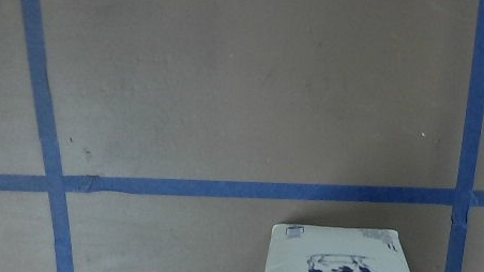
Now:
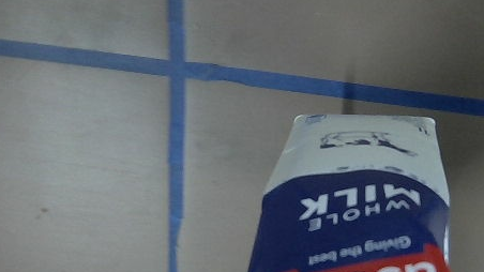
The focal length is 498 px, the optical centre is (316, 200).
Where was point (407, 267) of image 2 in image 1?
moved
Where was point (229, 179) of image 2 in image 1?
out of view
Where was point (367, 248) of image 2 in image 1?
moved
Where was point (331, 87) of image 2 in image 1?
[220, 187]
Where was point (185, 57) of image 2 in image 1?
[62, 171]
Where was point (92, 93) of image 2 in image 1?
out of view
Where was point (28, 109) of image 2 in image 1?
out of view
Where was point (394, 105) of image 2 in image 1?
[290, 200]
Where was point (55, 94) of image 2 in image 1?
out of view
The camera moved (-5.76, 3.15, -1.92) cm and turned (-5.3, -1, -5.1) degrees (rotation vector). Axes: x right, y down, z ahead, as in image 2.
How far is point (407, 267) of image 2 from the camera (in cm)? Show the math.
In image 1: it moved, so can't triangulate
Depth by eye ≈ 12.1 cm
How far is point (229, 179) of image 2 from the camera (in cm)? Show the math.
In image 1: out of view, so can't triangulate
Depth by eye ≈ 33.5 cm
